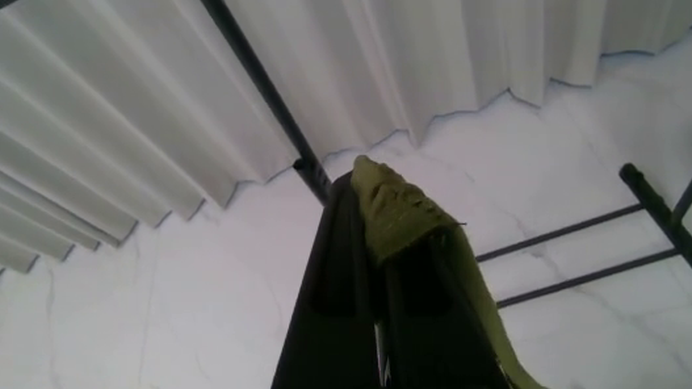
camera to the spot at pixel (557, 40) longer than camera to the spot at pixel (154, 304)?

Nope.

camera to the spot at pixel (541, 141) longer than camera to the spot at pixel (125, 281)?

Nope.

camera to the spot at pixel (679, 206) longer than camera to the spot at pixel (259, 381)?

Nope.

